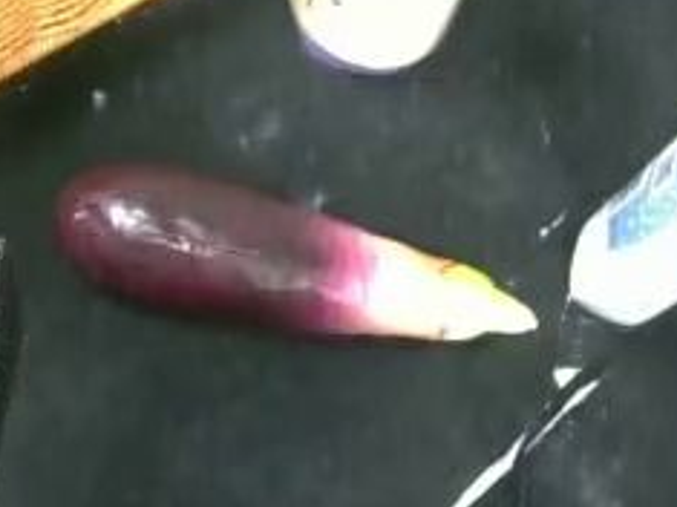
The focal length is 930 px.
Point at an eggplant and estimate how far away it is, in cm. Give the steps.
Position in the image: (185, 240)
Endpoints: (59, 211), (532, 329)
Size in the image = √((532 − 59)² + (329 − 211)²) = 487 px
Real size ≈ 17.2 cm
Distance from the camera = focal length × real size / size in the image = 930 × 17.2 / 487 = 32.8 cm
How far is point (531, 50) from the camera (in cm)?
39.4
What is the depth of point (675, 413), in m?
0.34
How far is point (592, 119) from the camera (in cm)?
38.7
